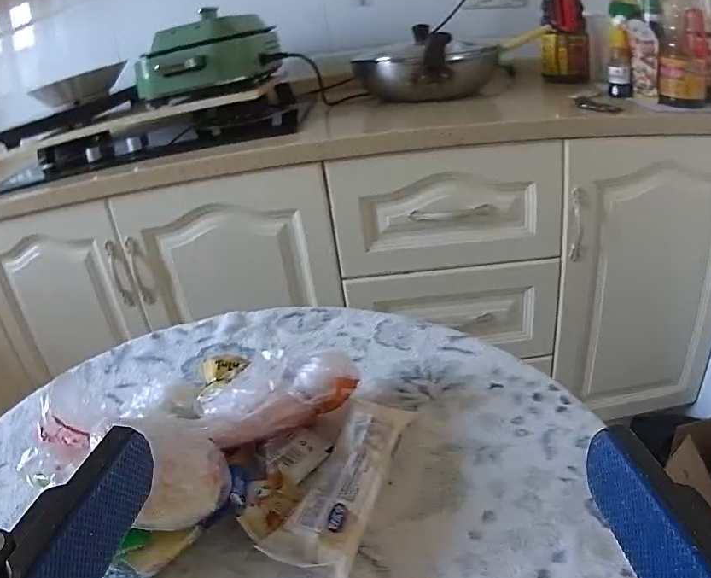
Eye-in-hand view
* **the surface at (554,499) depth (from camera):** 29.6 centimetres
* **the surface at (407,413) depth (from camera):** 37.3 centimetres
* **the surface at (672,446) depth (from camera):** 91.3 centimetres
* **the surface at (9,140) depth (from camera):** 95.7 centimetres
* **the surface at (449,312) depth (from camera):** 98.7 centimetres
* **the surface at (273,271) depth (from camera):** 95.3 centimetres
